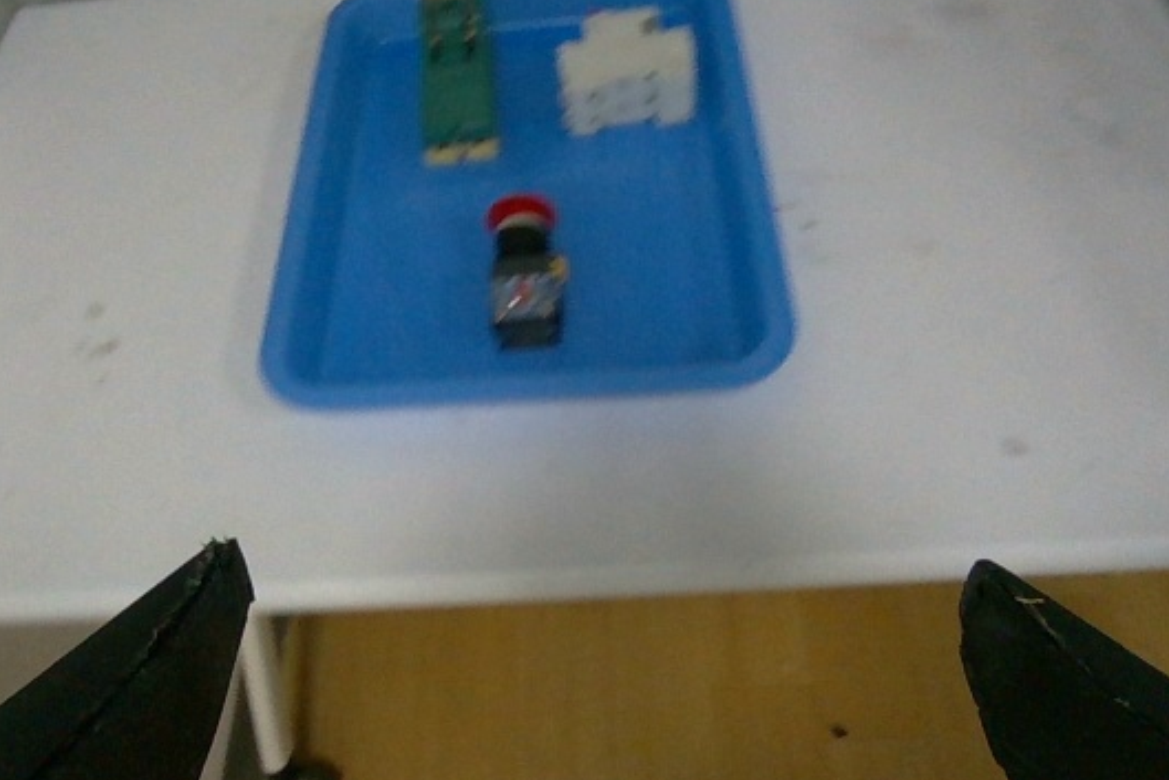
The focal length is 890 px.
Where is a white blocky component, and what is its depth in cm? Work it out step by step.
Pixel: (630, 71)
Edges: (560, 77), (694, 62)
Span in the image = sqrt((694 - 560)^2 + (77 - 62)^2) = 135 px
Real span ≈ 7.7 cm
Distance from the camera = focal length * real span / span in the image = 890 * 7.7 / 135 = 50.8 cm
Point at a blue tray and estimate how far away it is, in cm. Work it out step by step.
Pixel: (675, 297)
Edges: (291, 200), (761, 166)
Span in the image = sqrt((761 - 291)^2 + (200 - 166)^2) = 471 px
Real span ≈ 25.3 cm
Distance from the camera = focal length * real span / span in the image = 890 * 25.3 / 471 = 47.8 cm
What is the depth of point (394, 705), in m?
1.052
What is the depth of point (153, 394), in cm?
47.5
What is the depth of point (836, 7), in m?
0.562
